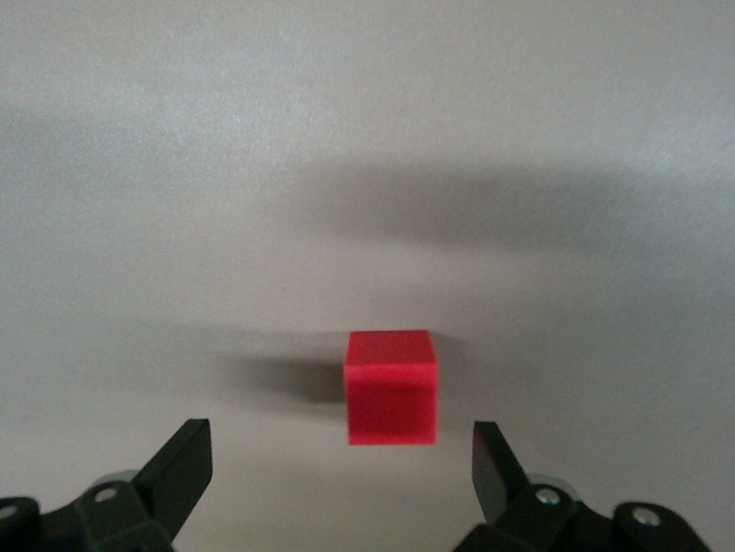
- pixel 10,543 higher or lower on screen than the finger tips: Lower
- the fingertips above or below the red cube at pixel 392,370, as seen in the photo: Below
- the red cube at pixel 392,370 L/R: Right
